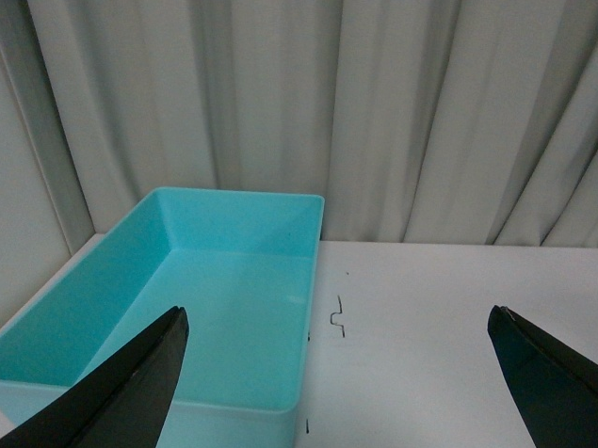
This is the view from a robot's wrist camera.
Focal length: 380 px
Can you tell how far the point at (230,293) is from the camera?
approximately 19.4 in
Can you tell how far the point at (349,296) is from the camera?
approximately 19.4 in
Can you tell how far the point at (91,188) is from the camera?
approximately 22.4 in
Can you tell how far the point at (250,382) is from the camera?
approximately 14.8 in
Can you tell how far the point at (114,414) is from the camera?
approximately 2.6 in
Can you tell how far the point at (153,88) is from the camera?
approximately 18.7 in
